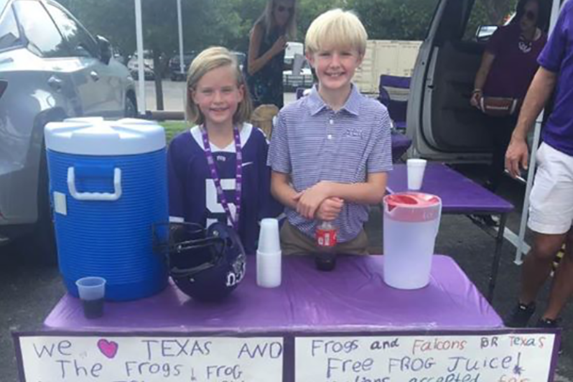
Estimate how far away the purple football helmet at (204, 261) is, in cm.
151.8
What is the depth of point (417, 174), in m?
2.82
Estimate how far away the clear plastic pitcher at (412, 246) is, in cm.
169.1
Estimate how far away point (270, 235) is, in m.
1.65
